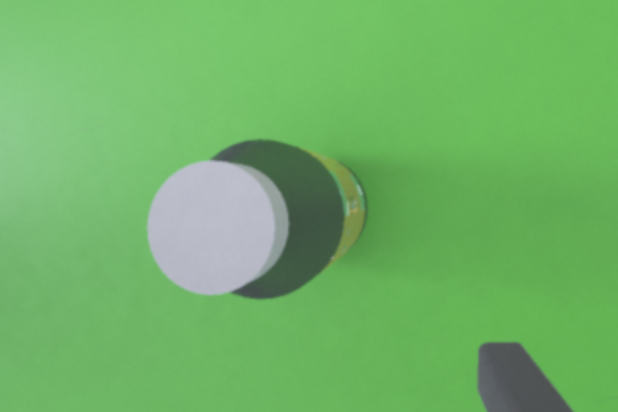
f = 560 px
### Is the closest approach of the TCP's axis to the bottle at 252,222 within 41 mm?
Yes

### How far back from the lens is the bottle at 252,222? Measure in mm. No need to be exact. Leave out the unit.
126

